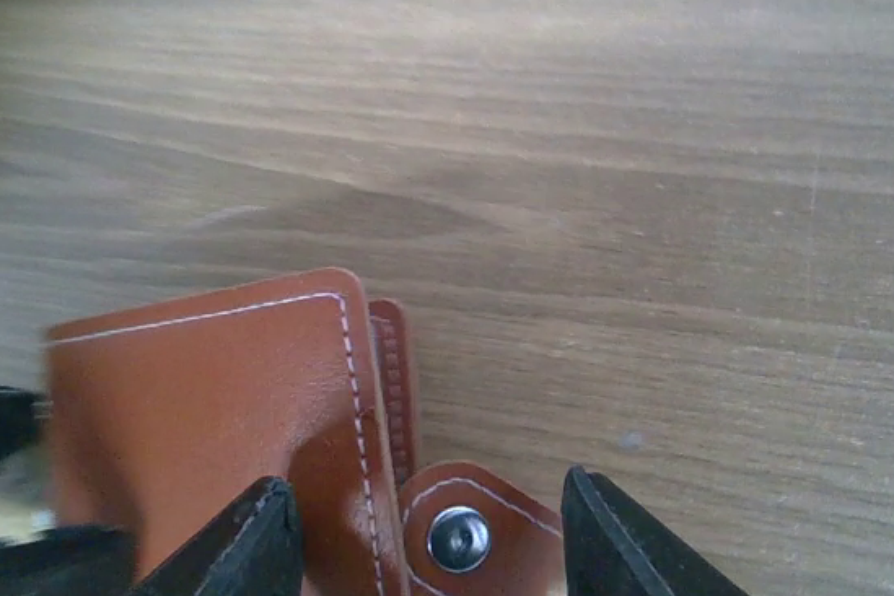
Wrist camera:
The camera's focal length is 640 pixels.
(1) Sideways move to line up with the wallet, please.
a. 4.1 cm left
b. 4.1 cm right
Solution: a
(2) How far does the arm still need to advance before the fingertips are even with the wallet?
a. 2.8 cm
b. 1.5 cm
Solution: b
